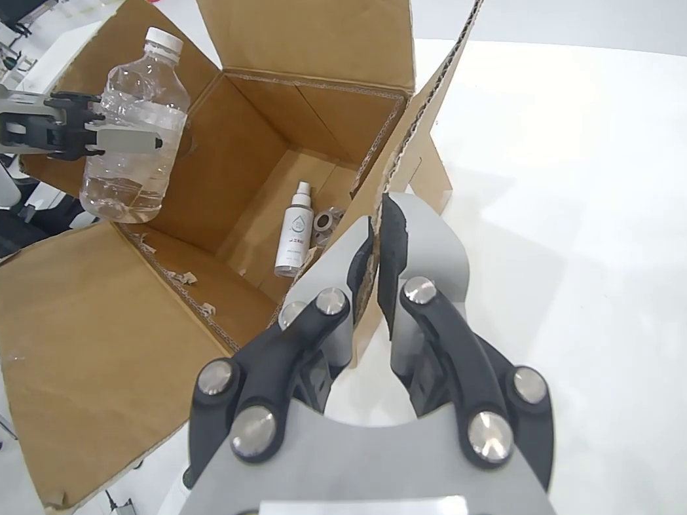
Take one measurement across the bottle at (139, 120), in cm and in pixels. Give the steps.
Real size ≈ 18.6 cm
Opposite edges: (114, 220), (163, 31)
Apparent size = √((163 − 114)² + (220 − 31)²) = 195 px
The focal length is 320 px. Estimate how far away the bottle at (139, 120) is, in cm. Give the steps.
Depth = focal length × real size / apparent size = 320 × 18.6 / 195 = 30.5 cm
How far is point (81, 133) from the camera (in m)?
0.242
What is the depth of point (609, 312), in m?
0.271
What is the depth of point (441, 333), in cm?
7.6
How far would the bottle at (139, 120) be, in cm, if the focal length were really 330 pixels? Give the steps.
Depth = focal length × real size / apparent size = 330 × 18.6 / 195 = 31.5 cm
